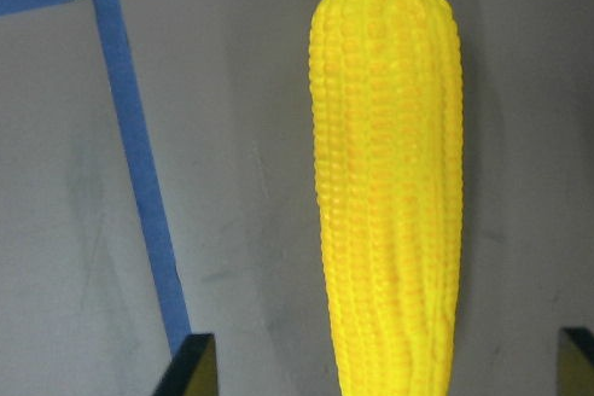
**Horizontal and vertical move so the jaws point at the cob at x=388, y=213? Reply in plain English.**
The alignment correction needed for the cob at x=388, y=213 in the tool frame is 0.003m to the right and 0.033m up.

**The cob at x=388, y=213: still ahead of the fingertips after they advance 0.03m in the direction they face? (Y/N)**
N.

